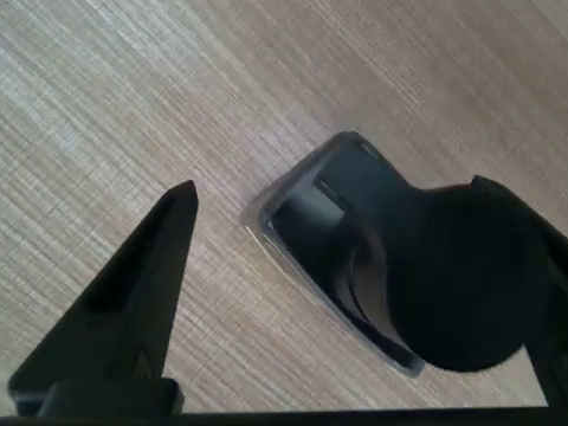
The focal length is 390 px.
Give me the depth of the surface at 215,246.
178 millimetres
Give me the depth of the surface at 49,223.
167 millimetres
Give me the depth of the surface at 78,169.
170 millimetres
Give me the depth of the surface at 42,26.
171 millimetres
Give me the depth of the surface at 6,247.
163 millimetres
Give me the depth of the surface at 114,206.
172 millimetres
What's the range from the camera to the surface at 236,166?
182 millimetres
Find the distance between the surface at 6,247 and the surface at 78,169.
42 millimetres
